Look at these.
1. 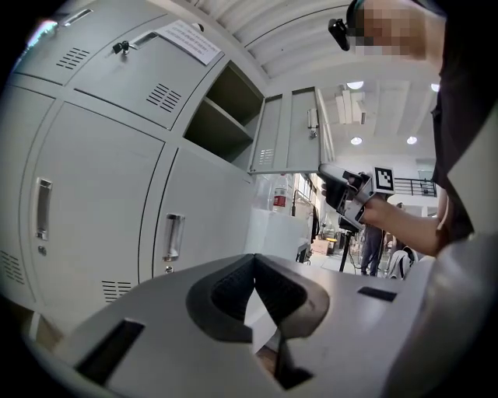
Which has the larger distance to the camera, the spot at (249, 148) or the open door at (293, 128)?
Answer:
Looks like the spot at (249, 148).
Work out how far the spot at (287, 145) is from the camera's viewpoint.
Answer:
16.0in.
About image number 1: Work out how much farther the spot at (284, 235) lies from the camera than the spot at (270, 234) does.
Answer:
4.3in, approximately.
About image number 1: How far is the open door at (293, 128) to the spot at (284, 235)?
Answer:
About 19.3in, straight-line.
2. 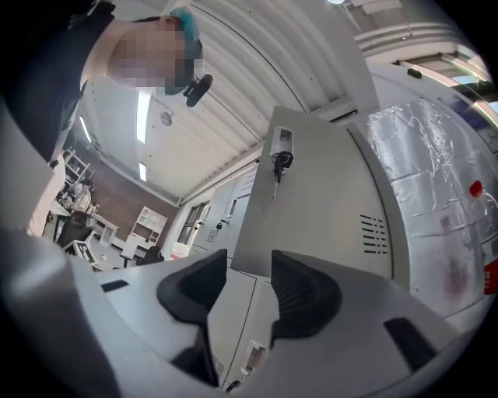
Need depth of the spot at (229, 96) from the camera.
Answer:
The depth is 45.0in.
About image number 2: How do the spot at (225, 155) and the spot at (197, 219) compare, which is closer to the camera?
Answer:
The spot at (225, 155) is closer.
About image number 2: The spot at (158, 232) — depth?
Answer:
Depth: 146.7in.
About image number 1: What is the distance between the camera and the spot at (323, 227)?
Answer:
151.0in, roughly.
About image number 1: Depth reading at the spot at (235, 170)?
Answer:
That's 14.5in.
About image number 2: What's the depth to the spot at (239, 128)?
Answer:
Around 59.3in.
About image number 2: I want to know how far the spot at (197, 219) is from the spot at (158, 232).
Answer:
It comes to 82.5in.
